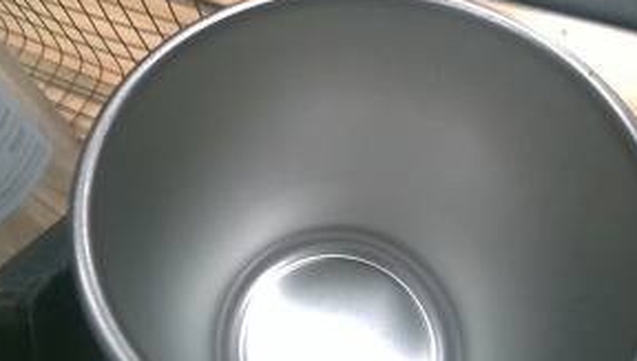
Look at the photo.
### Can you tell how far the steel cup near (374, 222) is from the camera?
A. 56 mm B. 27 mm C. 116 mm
C

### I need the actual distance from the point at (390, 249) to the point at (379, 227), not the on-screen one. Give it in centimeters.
0.6 cm.

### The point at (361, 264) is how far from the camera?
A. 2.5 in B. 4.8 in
B

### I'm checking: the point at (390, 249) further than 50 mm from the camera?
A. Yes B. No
A

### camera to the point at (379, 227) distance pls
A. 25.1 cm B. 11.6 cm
B

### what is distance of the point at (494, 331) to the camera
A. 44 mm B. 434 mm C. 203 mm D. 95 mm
D

